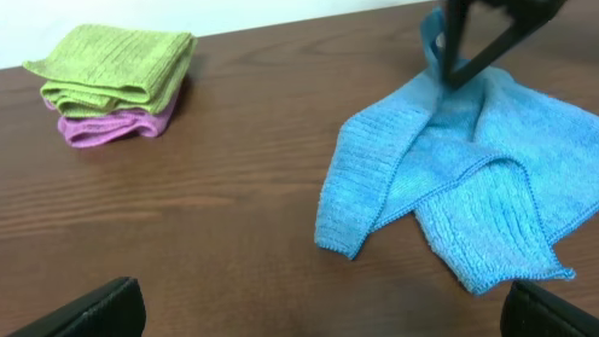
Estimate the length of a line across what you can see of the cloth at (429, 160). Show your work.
True size ~ 17.6 cm
Opposite edges: (358, 114), (555, 242)
Apparent size = sqrt((555 - 358)**2 + (242 - 114)**2) = 235 px
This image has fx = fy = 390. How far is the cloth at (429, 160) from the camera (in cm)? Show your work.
Depth = focal length * true size / apparent size = 390 * 17.6 / 235 = 29.2 cm
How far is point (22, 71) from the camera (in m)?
0.568
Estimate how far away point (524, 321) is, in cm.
8.5
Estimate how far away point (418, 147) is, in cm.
32.0
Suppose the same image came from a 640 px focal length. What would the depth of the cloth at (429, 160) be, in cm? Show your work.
Depth = focal length * true size / apparent size = 640 * 17.6 / 235 = 47.9 cm
